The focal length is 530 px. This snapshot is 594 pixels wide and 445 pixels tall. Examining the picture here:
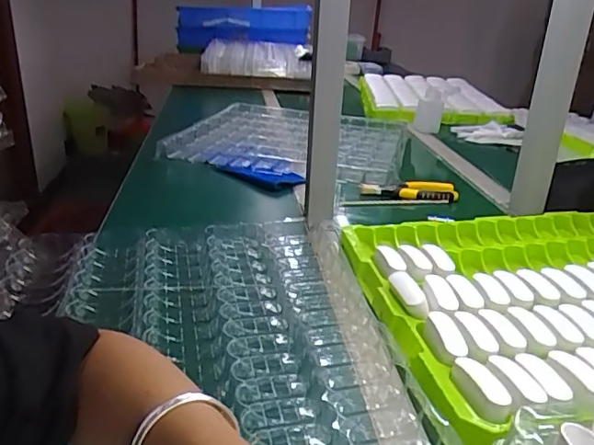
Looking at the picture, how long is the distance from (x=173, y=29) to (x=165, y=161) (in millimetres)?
1492

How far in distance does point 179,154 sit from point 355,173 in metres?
0.35

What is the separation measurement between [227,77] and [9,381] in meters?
1.58

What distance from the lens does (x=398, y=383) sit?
1.571 ft

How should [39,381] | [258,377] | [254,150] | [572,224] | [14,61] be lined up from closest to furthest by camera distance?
1. [39,381]
2. [258,377]
3. [572,224]
4. [254,150]
5. [14,61]

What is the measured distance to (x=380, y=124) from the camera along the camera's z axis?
132.9 centimetres

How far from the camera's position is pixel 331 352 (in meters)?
0.53

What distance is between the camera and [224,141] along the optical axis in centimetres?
114.3

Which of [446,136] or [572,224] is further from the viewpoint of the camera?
[446,136]

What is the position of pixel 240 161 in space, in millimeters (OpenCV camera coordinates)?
(-110, -119, 1037)

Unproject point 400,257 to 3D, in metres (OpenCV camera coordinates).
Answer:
(0.125, 0.043, 0.644)

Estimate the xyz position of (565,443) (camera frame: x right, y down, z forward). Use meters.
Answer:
(0.162, 0.133, 0.322)

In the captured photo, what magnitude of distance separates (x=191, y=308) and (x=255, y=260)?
125 mm

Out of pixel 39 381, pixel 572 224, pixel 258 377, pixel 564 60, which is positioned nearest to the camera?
pixel 39 381

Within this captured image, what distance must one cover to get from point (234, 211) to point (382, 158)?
295 mm

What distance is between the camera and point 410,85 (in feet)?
6.14

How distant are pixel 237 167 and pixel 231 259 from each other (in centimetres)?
36.1

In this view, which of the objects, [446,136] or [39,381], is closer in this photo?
[39,381]

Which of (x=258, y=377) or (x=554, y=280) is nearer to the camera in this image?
(x=258, y=377)

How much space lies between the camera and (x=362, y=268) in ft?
2.17

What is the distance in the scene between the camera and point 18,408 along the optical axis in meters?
0.28

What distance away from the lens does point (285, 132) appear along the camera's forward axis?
4.003ft

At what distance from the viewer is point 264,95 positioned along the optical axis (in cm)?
179.2
